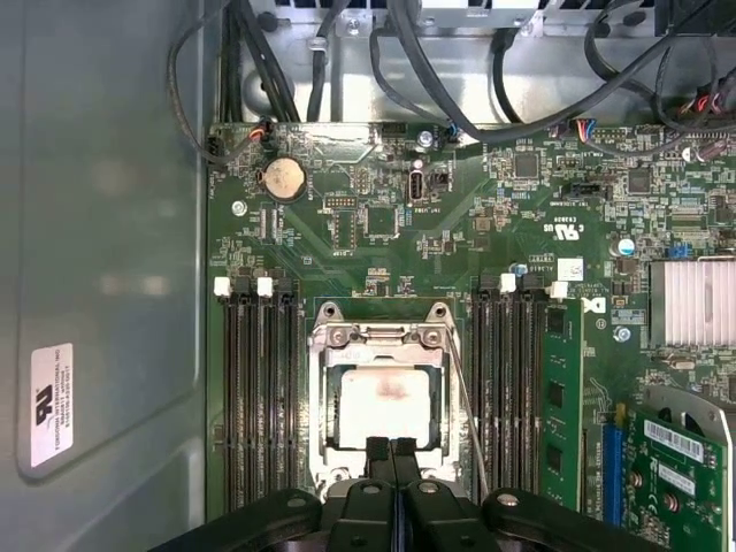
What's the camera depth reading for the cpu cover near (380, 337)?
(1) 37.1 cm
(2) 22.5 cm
2
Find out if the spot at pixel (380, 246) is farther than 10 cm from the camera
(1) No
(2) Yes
2
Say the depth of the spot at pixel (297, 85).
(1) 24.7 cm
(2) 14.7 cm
1
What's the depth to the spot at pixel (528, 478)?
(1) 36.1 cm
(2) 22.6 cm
2
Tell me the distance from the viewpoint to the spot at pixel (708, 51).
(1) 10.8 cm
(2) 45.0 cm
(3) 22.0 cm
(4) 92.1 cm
3
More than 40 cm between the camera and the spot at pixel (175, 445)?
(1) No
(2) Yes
1
